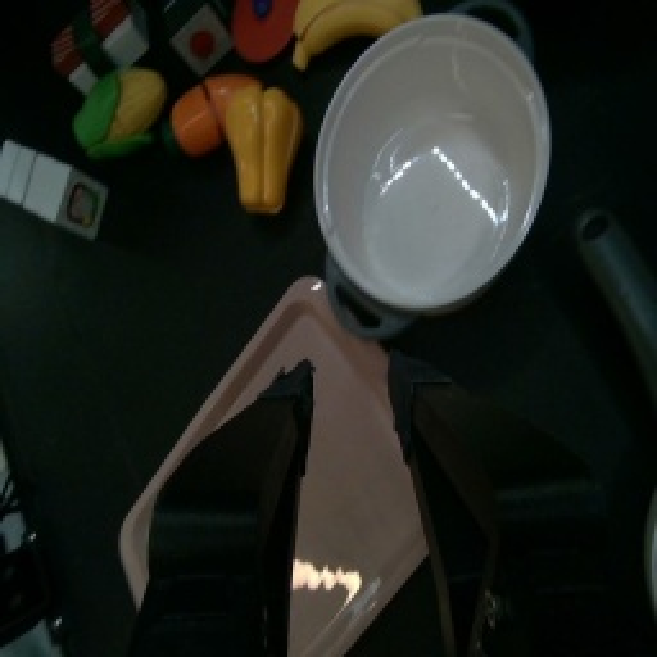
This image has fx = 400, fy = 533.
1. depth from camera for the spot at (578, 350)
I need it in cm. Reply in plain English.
Depth: 21.9 centimetres.
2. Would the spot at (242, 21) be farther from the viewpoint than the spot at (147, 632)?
Yes
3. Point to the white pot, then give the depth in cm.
(432, 162), 26.4 centimetres
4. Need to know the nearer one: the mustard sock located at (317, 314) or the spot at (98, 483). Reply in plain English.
I can't tell, because I don't see any mustard sock.
